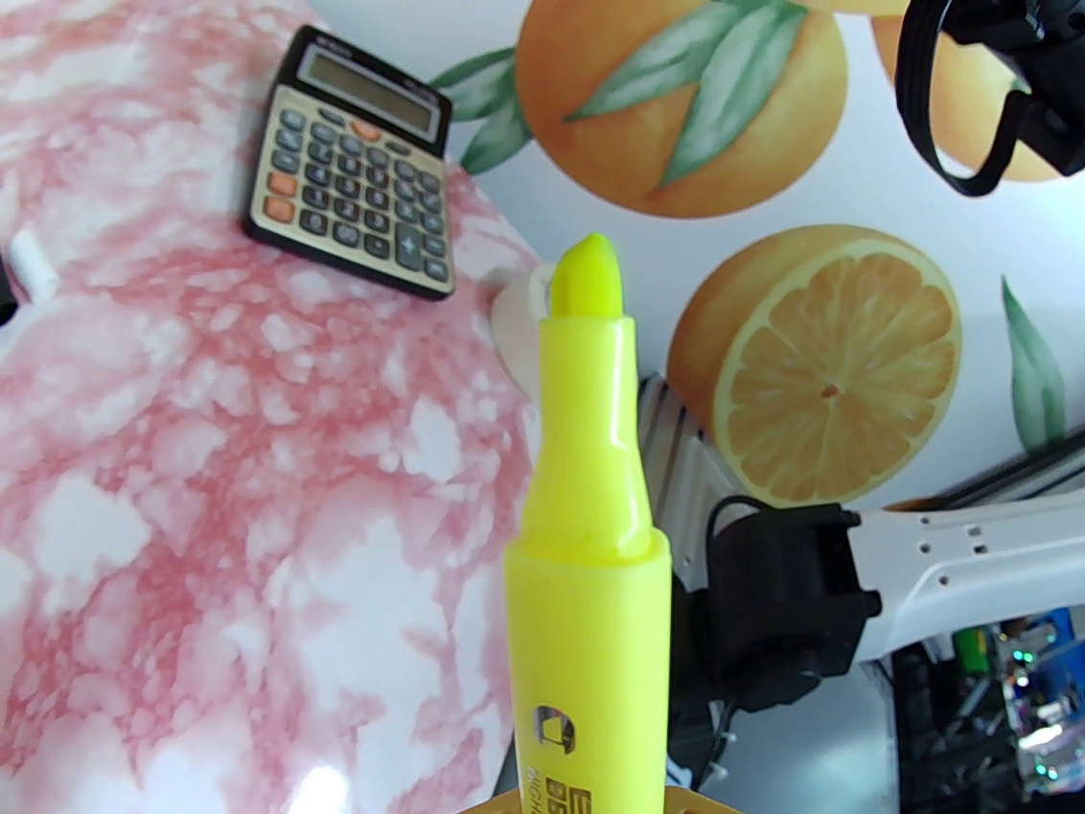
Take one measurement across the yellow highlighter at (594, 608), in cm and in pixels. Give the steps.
True span: about 1.4 cm
Endpoints: (507, 608), (669, 608)
Span in pixels = 669 - 507 = 162 px
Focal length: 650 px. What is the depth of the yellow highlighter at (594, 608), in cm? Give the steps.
Depth = focal length * true span / span in pixels = 650 * 1.4 / 162 = 5.6 cm
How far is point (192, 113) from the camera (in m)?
0.26
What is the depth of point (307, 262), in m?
0.30
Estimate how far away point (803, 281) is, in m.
0.52
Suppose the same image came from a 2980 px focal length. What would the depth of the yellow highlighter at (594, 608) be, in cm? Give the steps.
Depth = focal length * true span / span in pixels = 2980 * 1.4 / 162 = 25.8 cm
